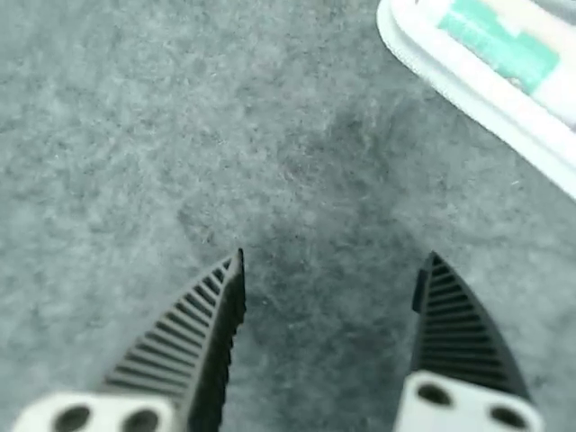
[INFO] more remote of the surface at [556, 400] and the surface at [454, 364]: the surface at [556, 400]
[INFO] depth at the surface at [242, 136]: 6.1 inches
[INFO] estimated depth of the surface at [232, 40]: 6.4 inches
